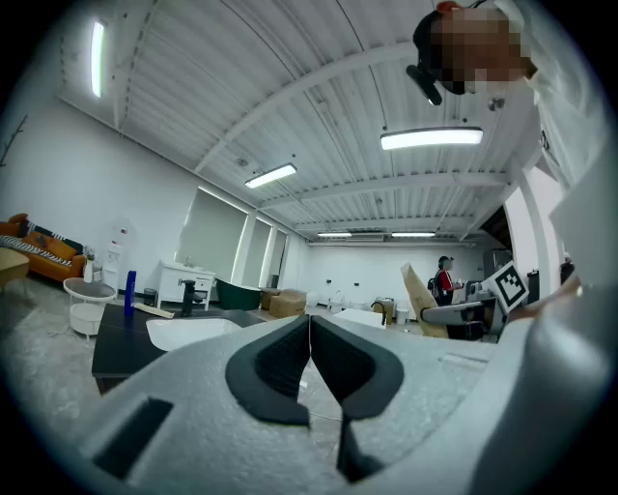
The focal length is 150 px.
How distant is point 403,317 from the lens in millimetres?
3758

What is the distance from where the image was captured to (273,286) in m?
5.009

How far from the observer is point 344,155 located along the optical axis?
80.52 inches

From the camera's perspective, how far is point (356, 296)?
195.15 inches

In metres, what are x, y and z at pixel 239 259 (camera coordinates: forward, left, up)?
(3.778, 1.926, -0.452)

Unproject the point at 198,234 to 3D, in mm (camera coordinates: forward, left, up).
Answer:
(2858, 2547, 201)

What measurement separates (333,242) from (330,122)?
440.9cm

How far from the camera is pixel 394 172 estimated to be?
214.4 cm

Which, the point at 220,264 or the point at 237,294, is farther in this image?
the point at 220,264

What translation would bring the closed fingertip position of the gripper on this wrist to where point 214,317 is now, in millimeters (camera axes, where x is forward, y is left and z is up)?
(582, 550, -372)

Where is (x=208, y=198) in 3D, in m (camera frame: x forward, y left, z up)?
(3.004, 2.440, 1.071)

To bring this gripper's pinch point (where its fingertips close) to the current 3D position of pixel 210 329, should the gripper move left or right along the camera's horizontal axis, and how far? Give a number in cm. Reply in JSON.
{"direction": "left", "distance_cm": 55.7}

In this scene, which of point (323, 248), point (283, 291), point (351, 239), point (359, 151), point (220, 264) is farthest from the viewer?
point (323, 248)

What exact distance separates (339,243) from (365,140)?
4071 mm

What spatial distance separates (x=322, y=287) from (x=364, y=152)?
192.41 inches

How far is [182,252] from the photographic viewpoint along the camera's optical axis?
2537 mm

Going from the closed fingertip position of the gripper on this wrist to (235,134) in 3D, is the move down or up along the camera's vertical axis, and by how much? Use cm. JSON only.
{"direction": "up", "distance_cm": 156.2}

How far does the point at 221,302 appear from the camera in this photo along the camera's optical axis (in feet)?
9.443

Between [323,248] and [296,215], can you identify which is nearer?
[296,215]

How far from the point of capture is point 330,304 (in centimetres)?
503.6

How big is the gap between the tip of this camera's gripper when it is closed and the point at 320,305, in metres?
5.838

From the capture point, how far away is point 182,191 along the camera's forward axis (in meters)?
2.435

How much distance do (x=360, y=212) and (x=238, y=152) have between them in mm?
3160

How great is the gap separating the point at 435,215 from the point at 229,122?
4784mm

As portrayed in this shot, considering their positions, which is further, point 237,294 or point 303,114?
point 237,294

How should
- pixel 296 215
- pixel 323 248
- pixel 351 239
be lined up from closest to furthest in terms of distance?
pixel 296 215
pixel 351 239
pixel 323 248

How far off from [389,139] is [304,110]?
1.067m
